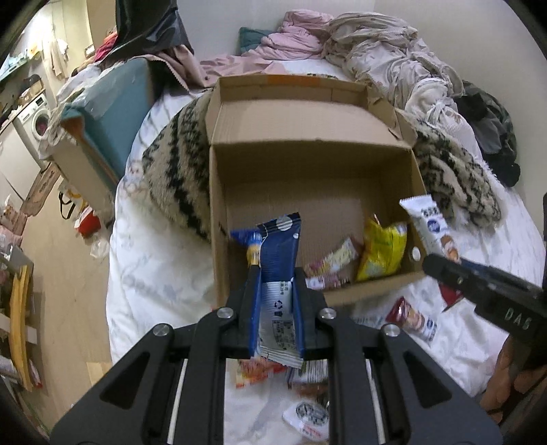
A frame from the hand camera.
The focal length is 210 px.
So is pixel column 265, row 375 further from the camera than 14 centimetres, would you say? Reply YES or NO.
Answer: YES
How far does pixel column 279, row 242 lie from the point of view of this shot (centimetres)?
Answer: 12.2 centimetres
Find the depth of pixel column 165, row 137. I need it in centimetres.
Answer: 31.7 centimetres
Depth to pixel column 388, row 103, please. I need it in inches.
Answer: 11.5 inches
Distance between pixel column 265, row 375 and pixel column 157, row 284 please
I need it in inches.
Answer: 7.7 inches
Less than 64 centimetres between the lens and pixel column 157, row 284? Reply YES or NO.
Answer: YES
